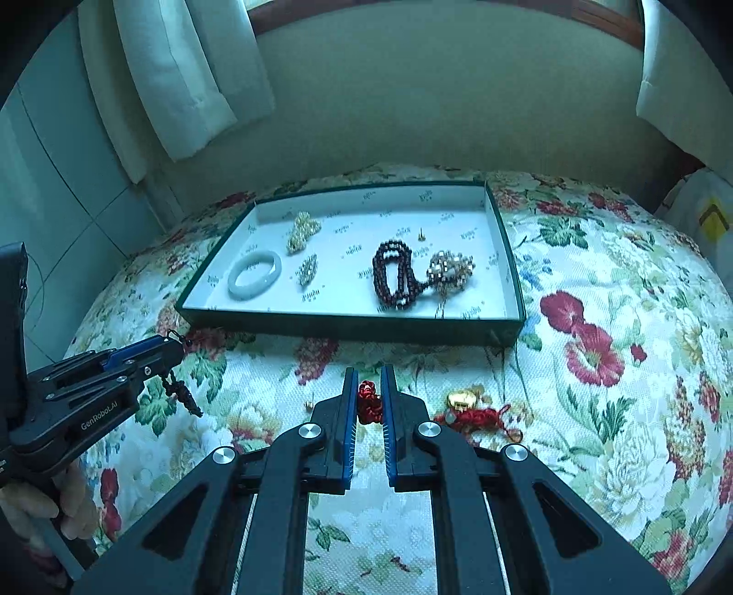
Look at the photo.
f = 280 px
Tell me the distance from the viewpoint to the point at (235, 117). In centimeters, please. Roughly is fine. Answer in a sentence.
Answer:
The camera is 37 centimetres from the point at (235, 117).
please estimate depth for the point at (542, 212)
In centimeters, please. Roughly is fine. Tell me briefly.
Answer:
33 centimetres, roughly.
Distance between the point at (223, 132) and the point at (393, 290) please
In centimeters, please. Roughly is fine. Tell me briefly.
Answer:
approx 42 centimetres
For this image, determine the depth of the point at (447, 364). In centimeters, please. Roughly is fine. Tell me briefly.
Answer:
Somewhere near 20 centimetres.
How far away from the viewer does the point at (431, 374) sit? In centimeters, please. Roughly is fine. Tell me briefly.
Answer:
20 centimetres, roughly.
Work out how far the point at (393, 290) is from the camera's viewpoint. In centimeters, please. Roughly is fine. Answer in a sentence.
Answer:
The camera is 26 centimetres from the point at (393, 290).
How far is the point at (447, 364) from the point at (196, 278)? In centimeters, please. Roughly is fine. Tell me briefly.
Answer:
28 centimetres
